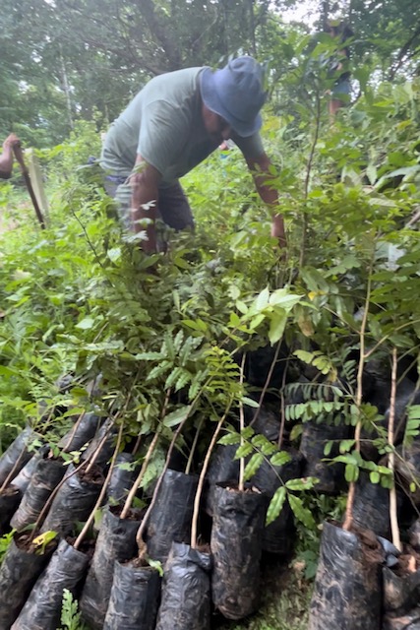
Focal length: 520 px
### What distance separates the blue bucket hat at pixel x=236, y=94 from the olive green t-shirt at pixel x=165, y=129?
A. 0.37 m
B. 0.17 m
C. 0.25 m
C

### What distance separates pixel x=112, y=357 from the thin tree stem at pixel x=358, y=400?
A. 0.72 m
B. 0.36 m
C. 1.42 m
A

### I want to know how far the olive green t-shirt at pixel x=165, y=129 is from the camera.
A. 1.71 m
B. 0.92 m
A

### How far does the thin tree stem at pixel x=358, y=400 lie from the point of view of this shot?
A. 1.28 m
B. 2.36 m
A

